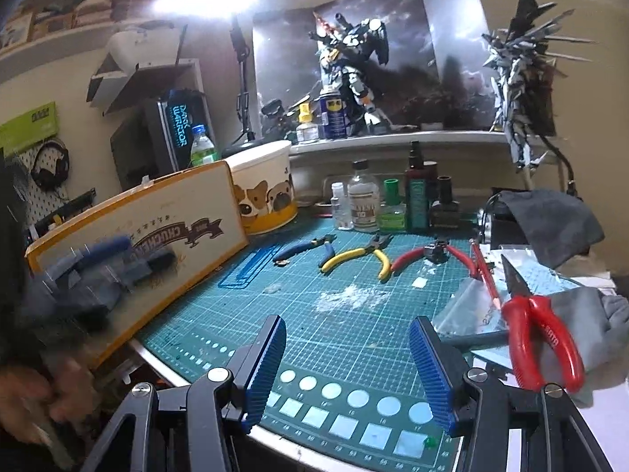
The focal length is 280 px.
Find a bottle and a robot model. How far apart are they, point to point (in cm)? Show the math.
Bottle: at (364, 199), depth ≈ 41.3 cm
Robot model: at (347, 46), depth ≈ 39.2 cm
Difference in the image plane ≈ 28.8 cm
Depth difference = 41.3 - 39.2 = 2.1 cm
Straight-line distance = sqrt(difference in the image plane^2 + depth difference^2) = sqrt(28.8^2 + 2.1^2) = 28.9 cm
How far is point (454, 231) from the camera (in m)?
0.39
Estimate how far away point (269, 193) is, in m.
0.46
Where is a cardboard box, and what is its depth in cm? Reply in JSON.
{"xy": [186, 211], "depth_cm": 33.6}
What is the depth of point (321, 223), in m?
0.51
